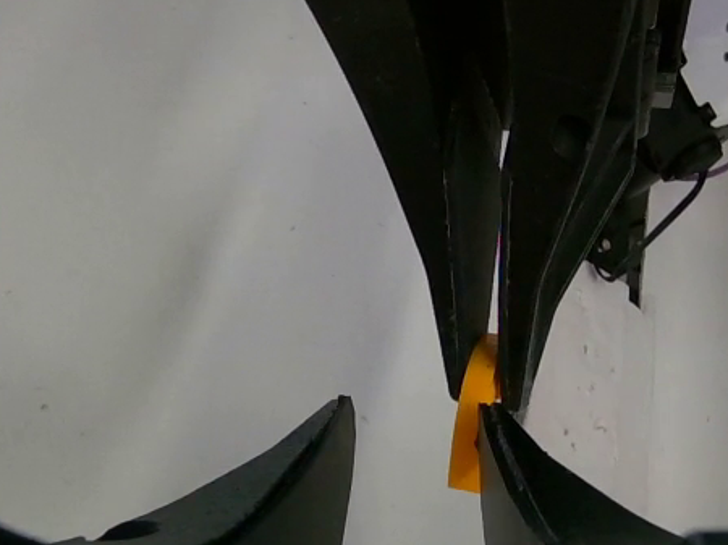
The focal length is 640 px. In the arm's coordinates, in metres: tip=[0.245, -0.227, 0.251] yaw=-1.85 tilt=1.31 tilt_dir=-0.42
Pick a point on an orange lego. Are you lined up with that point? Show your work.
Orange lego: pixel (473, 419)
Going straight down, the gripper lands at: (218, 517)
Gap right in the image ≈ 0.015 m
Gap up in the image ≈ 0.000 m
Image right, in the arm's axes = (cos(yaw), sin(yaw)) = (cos(-1.85), sin(-1.85)) = (-0.276, -0.961)
Image up, in the arm's axes = (-sin(yaw), cos(yaw)) = (0.961, -0.276)
Move = gap right × image right + gap up × image up = 0.015 × (-0.276, -0.961) + 0.000 × (0.961, -0.276) = (-0.004, -0.014) m
Target = tip + move = (0.245, -0.227) + (-0.004, -0.014) = (0.241, -0.241) m
Distance to move = √((-0.004)² + (-0.014)²) = 0.015 m
Lined up (within 0.02 m)? 0.015 < 0.02, so yes
